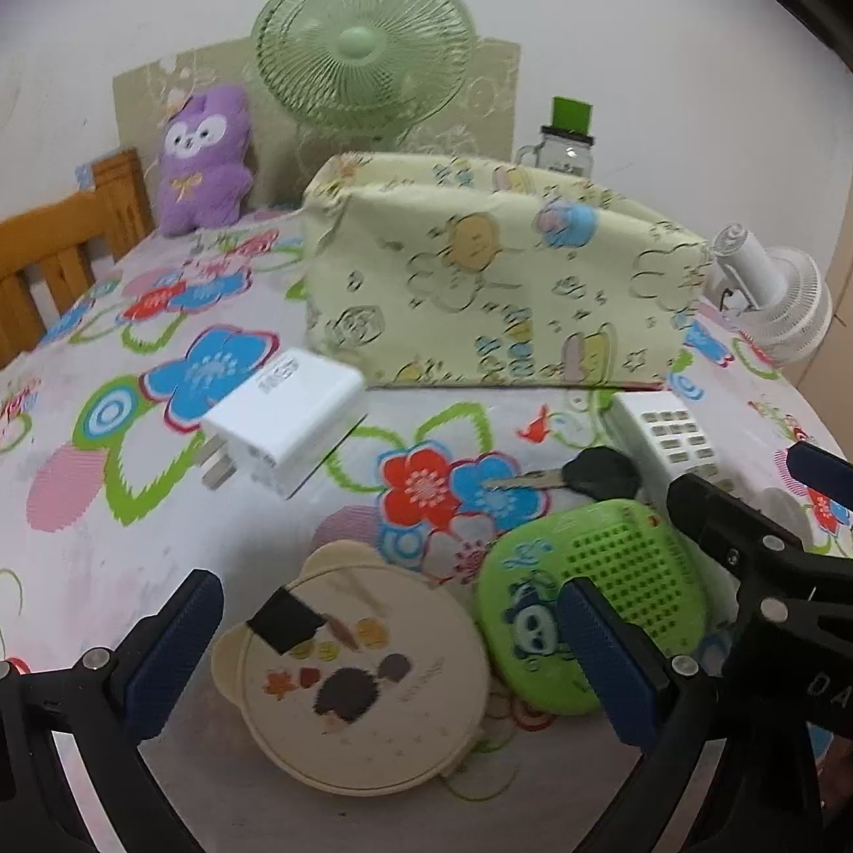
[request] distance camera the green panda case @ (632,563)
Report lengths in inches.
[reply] about 5.0 inches
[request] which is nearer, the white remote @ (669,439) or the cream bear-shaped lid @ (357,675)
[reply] the cream bear-shaped lid
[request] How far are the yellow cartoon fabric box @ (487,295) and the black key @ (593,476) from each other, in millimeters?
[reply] about 90 millimeters
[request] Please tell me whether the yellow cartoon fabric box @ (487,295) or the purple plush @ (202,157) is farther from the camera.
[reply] the purple plush
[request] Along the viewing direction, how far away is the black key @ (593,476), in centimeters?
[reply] about 16.0 centimeters
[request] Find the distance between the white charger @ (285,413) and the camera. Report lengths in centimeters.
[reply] about 15.2 centimeters
